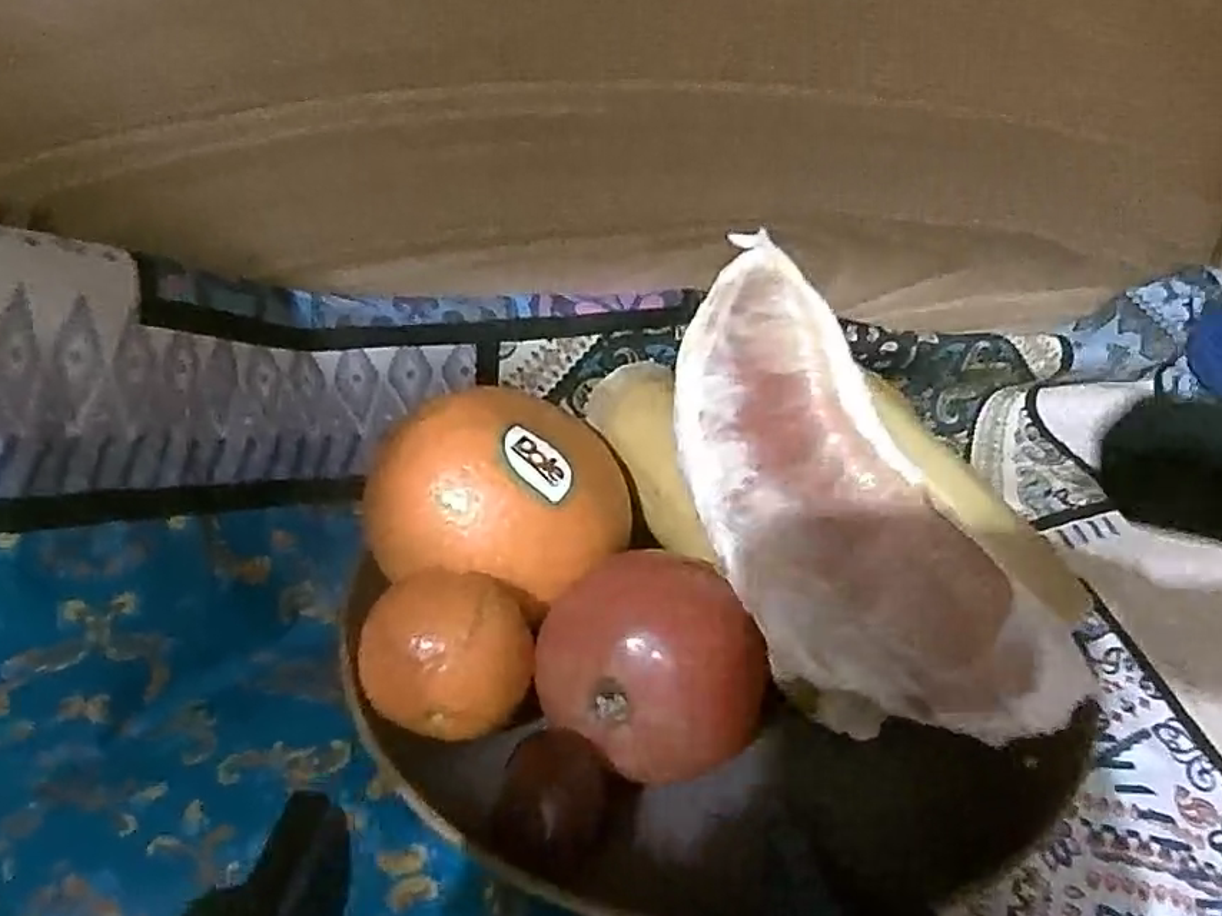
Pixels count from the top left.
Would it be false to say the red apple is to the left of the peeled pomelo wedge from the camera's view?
no
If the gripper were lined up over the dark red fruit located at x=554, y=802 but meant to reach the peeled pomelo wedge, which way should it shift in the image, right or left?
right
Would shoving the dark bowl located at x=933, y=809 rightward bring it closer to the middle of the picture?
no
